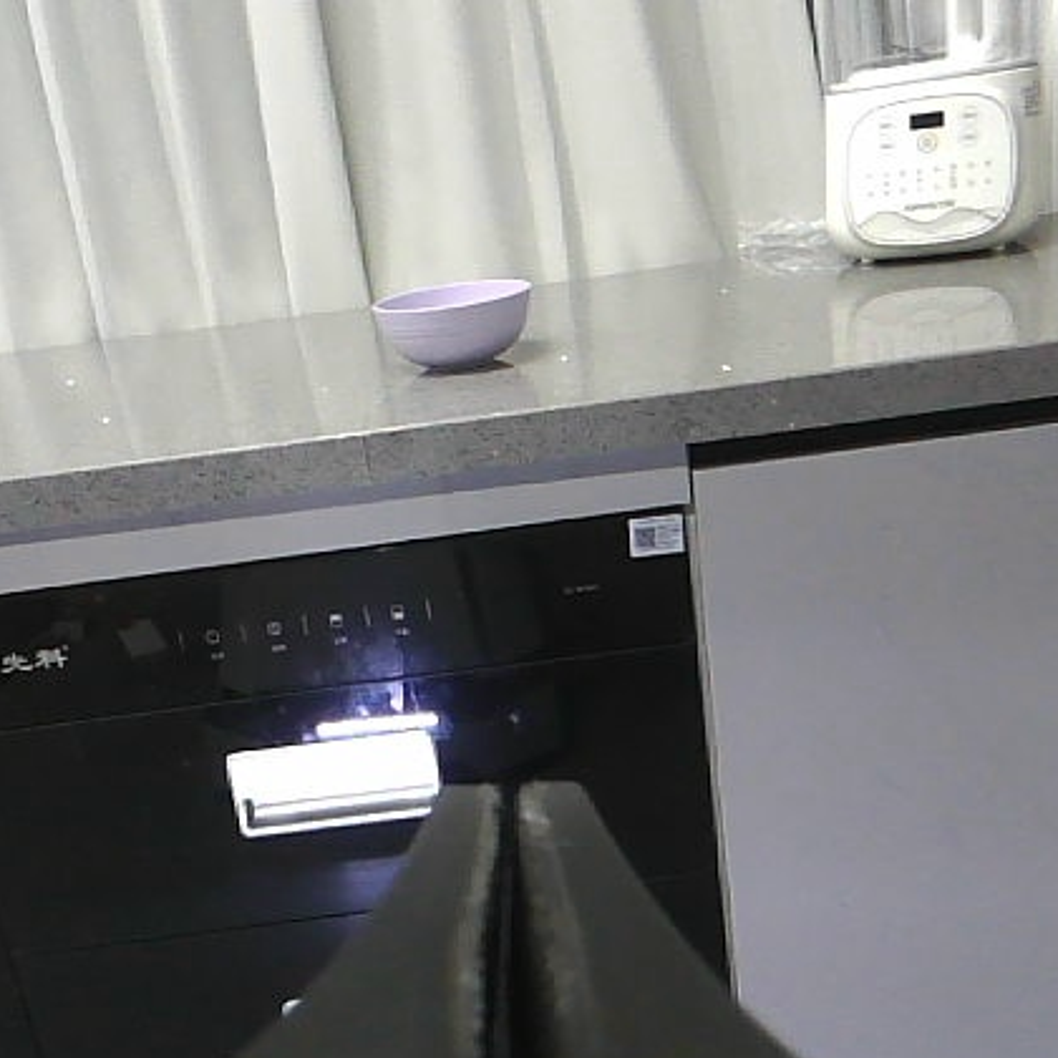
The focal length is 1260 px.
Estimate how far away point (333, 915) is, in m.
1.04
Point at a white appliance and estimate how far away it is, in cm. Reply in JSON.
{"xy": [935, 127], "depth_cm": 116.5}
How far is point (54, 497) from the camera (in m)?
0.90
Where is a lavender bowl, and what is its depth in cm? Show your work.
Pixel: (454, 326)
Endpoints: (385, 336), (525, 316)
Size in the image = √((525 − 385)² + (336 − 316)²) = 141 px
Real size ≈ 11.5 cm
Depth = focal length × real size / size in the image = 1260 × 11.5 / 141 = 102.8 cm
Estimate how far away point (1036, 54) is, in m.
1.18
